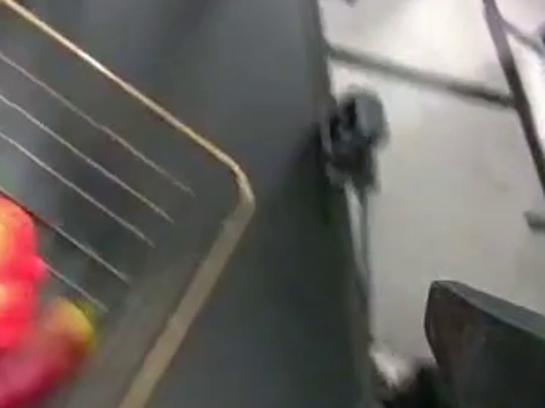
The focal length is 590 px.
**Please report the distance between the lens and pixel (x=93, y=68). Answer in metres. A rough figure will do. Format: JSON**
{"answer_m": 0.44}

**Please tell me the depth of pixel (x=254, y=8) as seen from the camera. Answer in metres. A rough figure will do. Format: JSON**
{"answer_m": 0.56}

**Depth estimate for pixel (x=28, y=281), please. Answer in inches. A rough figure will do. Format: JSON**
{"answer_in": 12}

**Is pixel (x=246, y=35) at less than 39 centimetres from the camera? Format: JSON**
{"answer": false}

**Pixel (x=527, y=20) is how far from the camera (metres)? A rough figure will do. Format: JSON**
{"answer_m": 2.54}

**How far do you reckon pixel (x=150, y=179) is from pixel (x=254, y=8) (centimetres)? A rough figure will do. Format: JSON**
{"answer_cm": 22}

